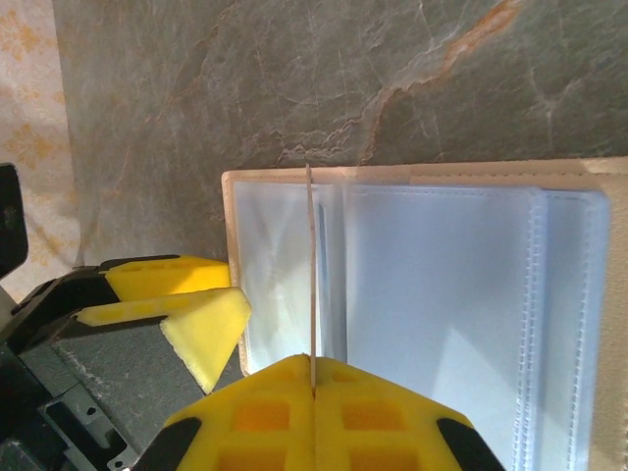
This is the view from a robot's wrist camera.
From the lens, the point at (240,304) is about 16.6 centimetres away.
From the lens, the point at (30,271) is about 54.7 centimetres away.
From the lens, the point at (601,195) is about 7.5 centimetres away.
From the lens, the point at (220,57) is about 18.5 centimetres away.
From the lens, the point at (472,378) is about 9.9 centimetres away.
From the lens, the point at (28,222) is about 53.8 centimetres away.
